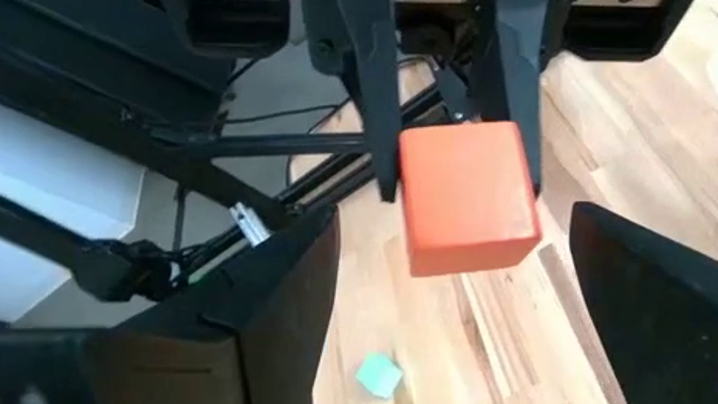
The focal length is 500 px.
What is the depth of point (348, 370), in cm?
57.1
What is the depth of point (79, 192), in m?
2.904
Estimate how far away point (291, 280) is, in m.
0.076
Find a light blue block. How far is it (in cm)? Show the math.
Pixel: (378, 375)
Edge pixels: (364, 359), (393, 389)
Size in pixels = √((393 − 364)² + (389 − 359)²) = 42 px
Actual size ≈ 4.3 cm
Distance from the camera = focal length × actual size ÷ size in pixels = 500 × 4.3 ÷ 42 = 51.2 cm
